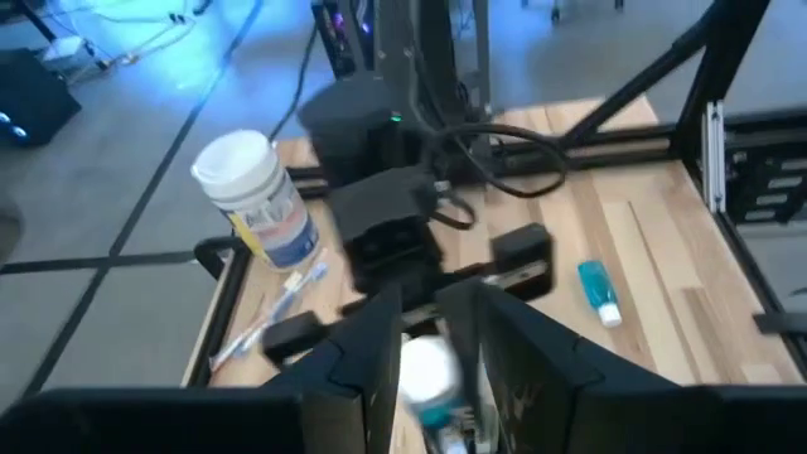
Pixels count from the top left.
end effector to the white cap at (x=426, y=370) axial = 76mm
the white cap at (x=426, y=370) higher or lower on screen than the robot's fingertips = lower
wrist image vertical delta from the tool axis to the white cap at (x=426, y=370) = 83mm down
